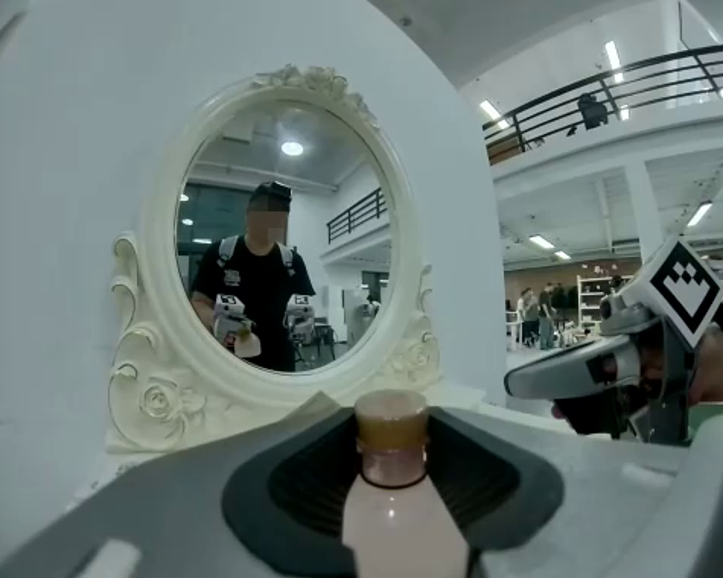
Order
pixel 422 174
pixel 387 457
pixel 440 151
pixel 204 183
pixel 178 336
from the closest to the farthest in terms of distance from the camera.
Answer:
pixel 387 457, pixel 178 336, pixel 204 183, pixel 422 174, pixel 440 151

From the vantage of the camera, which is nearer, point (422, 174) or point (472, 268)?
point (422, 174)

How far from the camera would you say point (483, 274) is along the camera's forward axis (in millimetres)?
785

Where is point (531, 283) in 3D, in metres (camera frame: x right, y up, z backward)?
(4.295, 0.156, -4.910)

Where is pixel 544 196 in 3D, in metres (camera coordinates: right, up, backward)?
(2.388, 1.256, -2.390)

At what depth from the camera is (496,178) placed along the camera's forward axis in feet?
8.072

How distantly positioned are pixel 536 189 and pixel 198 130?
124.41 inches

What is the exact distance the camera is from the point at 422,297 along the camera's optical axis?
0.537 meters

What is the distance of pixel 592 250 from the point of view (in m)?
4.020

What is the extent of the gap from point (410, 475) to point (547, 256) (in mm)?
6323

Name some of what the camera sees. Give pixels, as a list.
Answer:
- small bottle (402,549)

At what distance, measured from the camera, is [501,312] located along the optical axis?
0.877 metres

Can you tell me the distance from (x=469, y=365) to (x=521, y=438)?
2.376ft

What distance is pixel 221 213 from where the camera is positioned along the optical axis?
350 mm

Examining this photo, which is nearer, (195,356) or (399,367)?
(195,356)

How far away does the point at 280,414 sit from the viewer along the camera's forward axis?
34.2 centimetres

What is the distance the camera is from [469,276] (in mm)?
719

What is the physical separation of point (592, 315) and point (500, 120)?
5.242m
